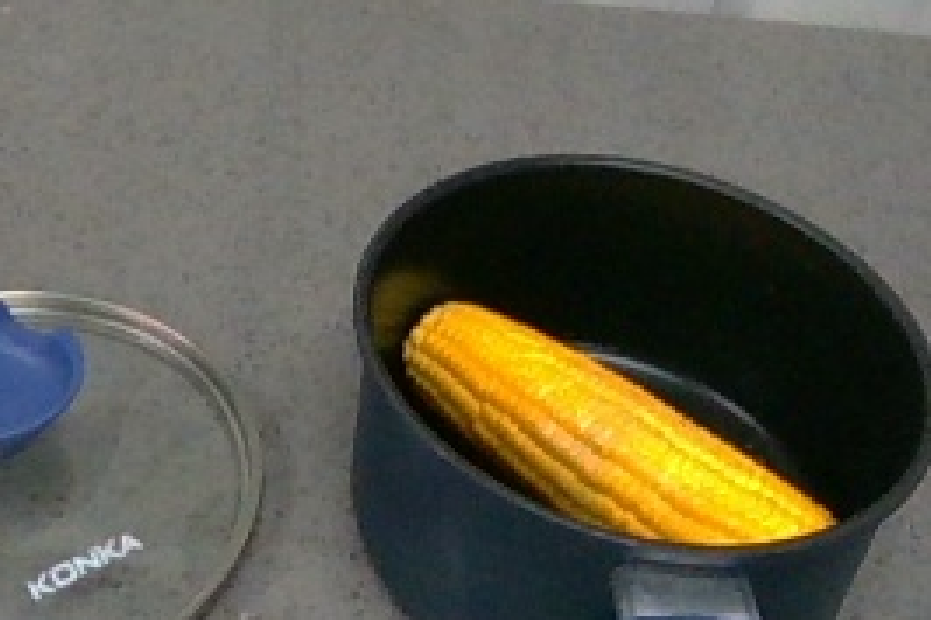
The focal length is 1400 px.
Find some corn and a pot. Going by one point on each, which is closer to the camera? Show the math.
Corn: at (579, 432), depth ≈ 39.8 cm
Pot: at (680, 274), depth ≈ 48.0 cm
Depths: 39.8 < 48.0
Closer to the camera: corn
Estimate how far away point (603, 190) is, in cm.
47.3
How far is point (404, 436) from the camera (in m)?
0.379
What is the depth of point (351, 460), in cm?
46.6
